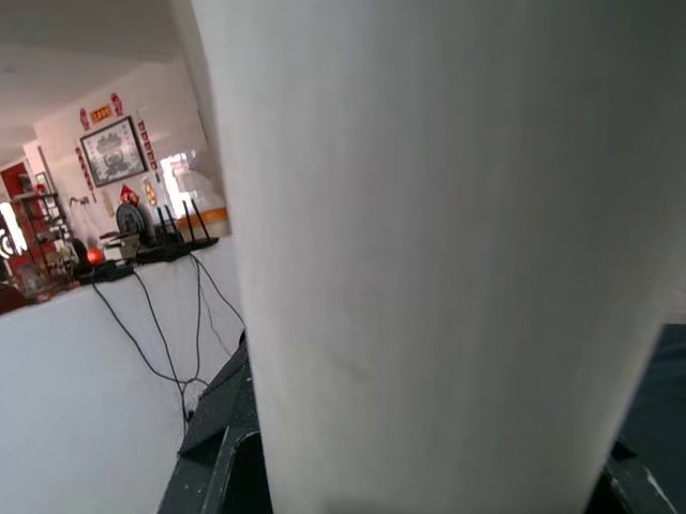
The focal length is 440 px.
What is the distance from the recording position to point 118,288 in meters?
0.987

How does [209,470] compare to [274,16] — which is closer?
[274,16]

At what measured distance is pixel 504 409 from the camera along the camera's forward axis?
0.052m

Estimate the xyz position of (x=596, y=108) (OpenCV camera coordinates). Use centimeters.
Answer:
(2.4, -1.3, 4.0)

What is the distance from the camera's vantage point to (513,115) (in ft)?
0.134

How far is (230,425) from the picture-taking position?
0.221 ft

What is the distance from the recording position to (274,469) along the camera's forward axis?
0.065m

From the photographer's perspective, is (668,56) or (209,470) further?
(209,470)

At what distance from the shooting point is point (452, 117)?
1.64 inches

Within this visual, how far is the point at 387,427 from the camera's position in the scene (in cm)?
5.5

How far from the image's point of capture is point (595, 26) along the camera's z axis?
0.126 feet

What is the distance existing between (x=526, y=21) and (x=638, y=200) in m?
0.021

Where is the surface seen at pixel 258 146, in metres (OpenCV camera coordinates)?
(-0.010, -0.012, 0.049)

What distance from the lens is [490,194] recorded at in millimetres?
43

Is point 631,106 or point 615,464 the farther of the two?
point 615,464

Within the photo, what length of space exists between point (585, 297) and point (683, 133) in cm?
1.9

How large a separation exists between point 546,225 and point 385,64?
2.2 centimetres

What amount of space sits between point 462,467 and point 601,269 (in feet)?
0.101

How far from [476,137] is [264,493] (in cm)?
5.9

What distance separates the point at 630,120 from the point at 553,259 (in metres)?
0.015

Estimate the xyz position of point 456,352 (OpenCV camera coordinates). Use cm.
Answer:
(1.3, 1.1, 4.9)
